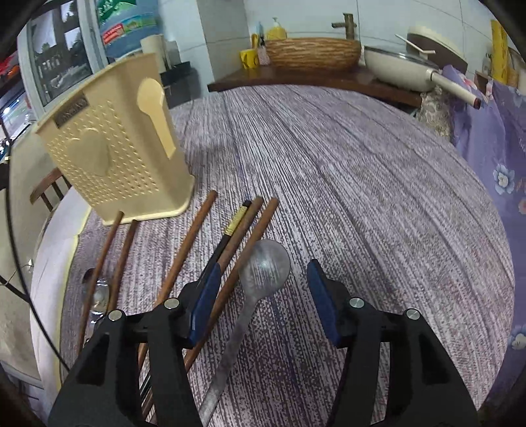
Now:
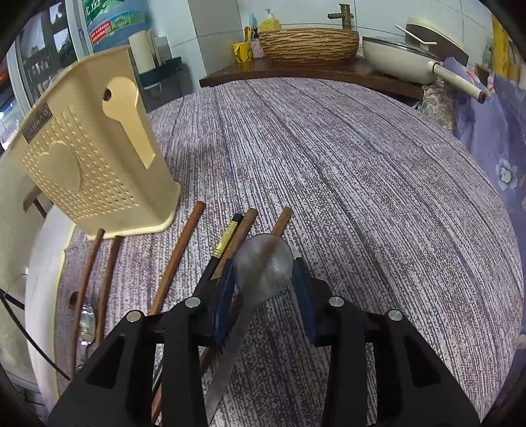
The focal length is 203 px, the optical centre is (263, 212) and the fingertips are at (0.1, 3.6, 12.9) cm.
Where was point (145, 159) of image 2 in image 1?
[168, 151]
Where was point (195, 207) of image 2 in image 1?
[208, 195]
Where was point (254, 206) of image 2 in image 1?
[261, 195]
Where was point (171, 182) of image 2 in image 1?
[187, 173]
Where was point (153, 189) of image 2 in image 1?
[173, 177]
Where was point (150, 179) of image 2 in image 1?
[171, 169]
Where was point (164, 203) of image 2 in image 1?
[182, 191]
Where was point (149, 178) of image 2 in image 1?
[170, 167]
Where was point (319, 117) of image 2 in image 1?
[320, 122]
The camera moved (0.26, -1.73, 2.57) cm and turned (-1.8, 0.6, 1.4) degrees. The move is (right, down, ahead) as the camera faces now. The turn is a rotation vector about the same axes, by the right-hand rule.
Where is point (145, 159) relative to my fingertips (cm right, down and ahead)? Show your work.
In image 1: (168, 151)
Lens distortion: too large to triangulate
Depth: about 13.6 cm
Right of the camera: about -9.3 cm
Down from the camera: about -4.2 cm
From the fingertips = (right, down, depth) - fingertips = (-9.3, -4.2, 13.6) - (0.1, 3.6, 12.9) = (-9.4, -7.8, 0.7) cm
If I closed now, would that point be between the fingertips? no
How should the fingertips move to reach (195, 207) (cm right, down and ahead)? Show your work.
In image 1: (208, 195)
Lens distortion: small
Without the rotation = (208, 195) rotated by (1.8, -0.6, -1.4) degrees = (205, 190)
Disparity in y = 190 - 207 = -17 px
Pixels from centre = 190 - 212 = -22 px
Depth = (focal length * move down - pixels from centre * move ahead) / disparity = (203 * (-1.73) - (-22) * 2.57) / (-17) = (-351.19 - (-56.54)) / (-17) = -294.65 / (-17) = 17.3 cm
Right of the camera: about -6.0 cm
Down from the camera: about -0.5 cm
From the fingertips = (right, down, depth) - fingertips = (-6.0, -0.5, 17.3) - (0.1, 3.6, 12.9) = (-6.1, -4.1, 4.4) cm
If I closed now, would that point be between the fingertips? no
